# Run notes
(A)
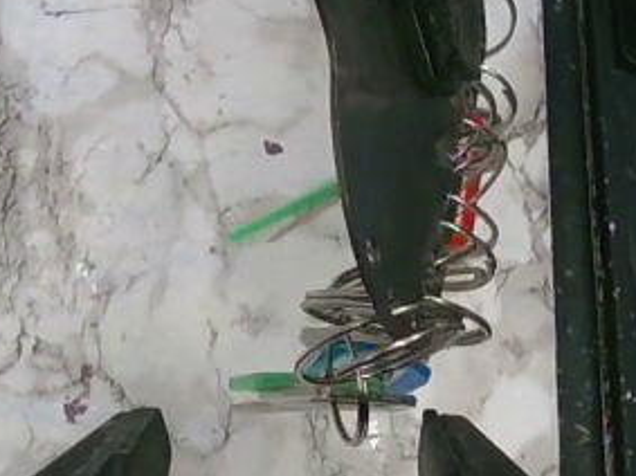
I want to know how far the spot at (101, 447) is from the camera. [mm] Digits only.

127

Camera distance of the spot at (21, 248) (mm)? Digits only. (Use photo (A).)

375

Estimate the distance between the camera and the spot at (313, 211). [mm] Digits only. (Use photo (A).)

411

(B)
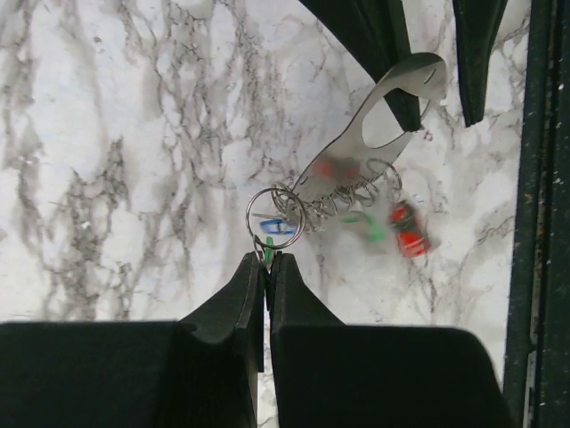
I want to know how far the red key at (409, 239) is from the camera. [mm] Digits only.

318

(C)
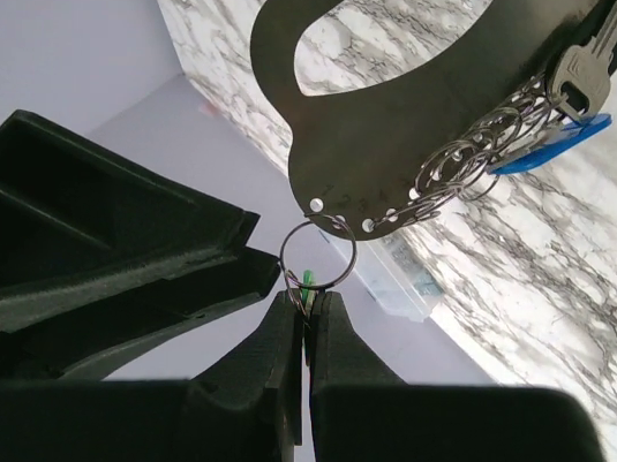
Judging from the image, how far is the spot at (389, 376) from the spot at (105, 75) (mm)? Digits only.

872

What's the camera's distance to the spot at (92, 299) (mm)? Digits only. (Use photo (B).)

328

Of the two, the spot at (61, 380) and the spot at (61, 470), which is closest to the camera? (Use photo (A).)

spot at (61, 470)

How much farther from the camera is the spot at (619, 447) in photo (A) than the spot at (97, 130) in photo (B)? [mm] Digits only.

53

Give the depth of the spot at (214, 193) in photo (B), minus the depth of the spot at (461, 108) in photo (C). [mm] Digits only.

189

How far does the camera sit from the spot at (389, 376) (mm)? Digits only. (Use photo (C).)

79

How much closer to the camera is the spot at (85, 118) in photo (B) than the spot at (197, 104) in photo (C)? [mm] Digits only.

555

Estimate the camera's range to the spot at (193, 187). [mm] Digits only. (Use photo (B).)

331

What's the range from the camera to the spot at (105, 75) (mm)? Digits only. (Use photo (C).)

813

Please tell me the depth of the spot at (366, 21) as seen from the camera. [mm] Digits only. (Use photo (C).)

378

